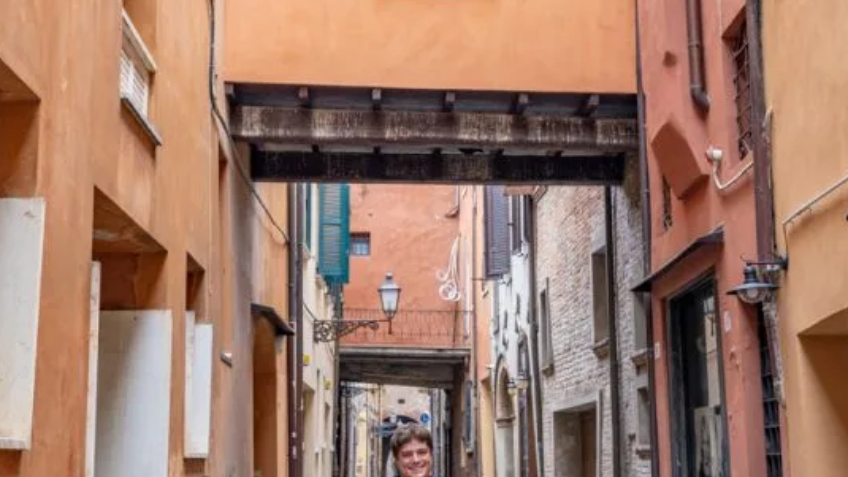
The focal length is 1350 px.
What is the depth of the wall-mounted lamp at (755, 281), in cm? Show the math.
Opposite edges: (728, 292), (776, 292)
Physical span ≈ 26.5 cm
Apparent span = 776 - 728 = 48 px
Depth = focal length × physical span / apparent span = 1350 × 26.5 / 48 = 745.3 cm
